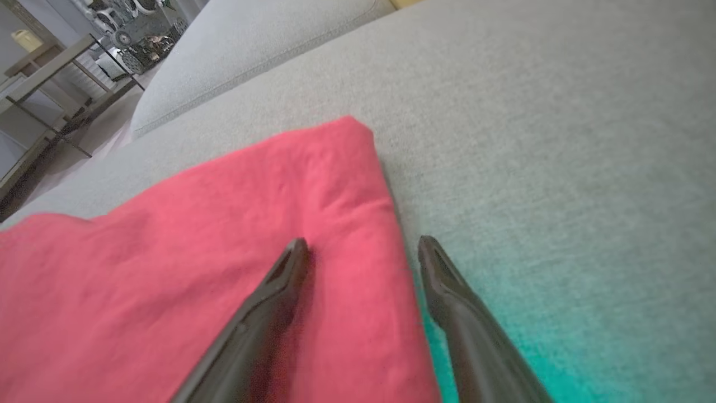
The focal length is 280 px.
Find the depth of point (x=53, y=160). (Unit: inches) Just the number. 77
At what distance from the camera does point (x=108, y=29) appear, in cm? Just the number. 249
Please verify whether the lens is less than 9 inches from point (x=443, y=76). Yes
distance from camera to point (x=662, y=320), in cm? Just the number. 8
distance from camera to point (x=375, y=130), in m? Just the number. 0.16
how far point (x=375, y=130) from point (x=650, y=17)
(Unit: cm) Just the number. 16
